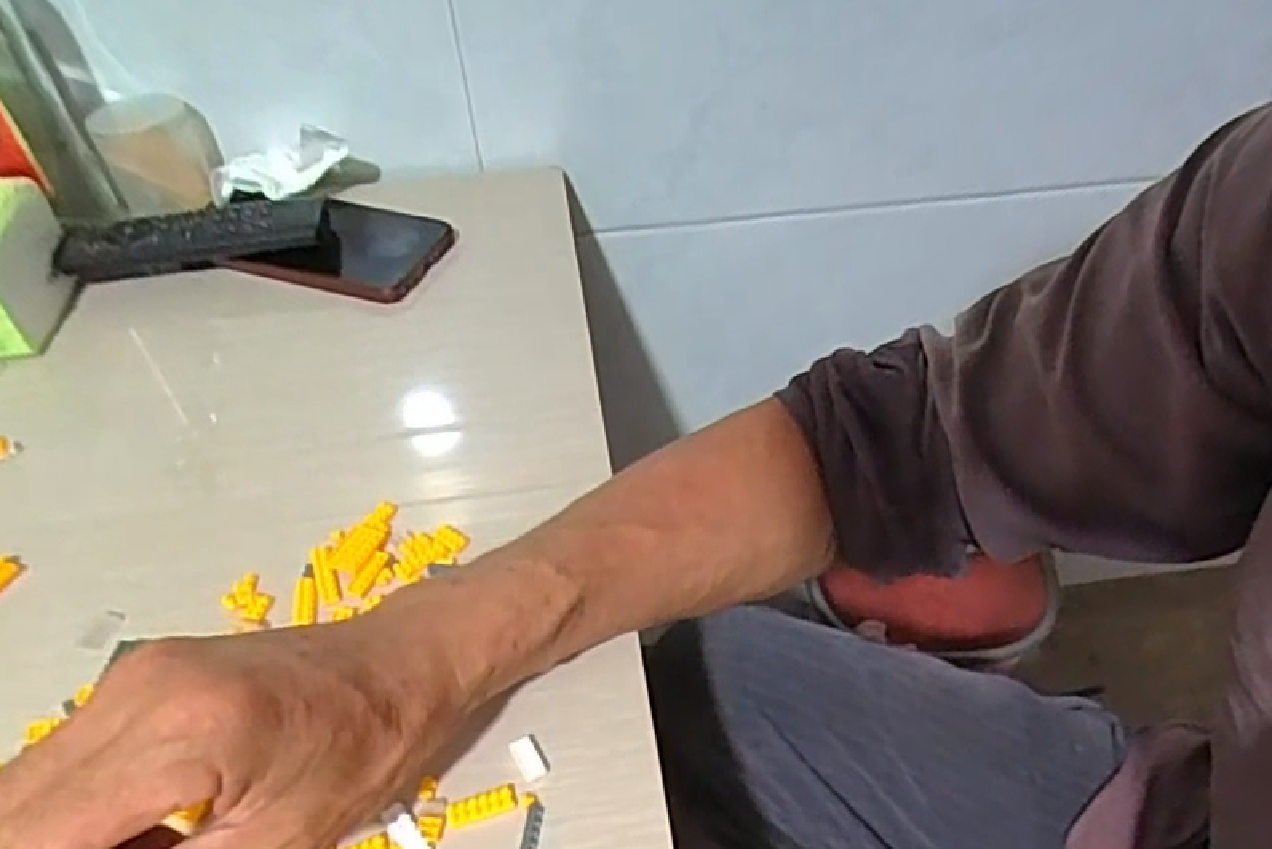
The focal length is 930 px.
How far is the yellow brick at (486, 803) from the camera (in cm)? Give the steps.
Edge pixels: (446, 819), (518, 795)
True size ≈ 2.8 cm
Size in pixels = √((518 - 446)² + (819 - 795)²) = 76 px
Distance from the camera = focal length × true size / size in pixels = 930 × 2.8 / 76 = 34.3 cm
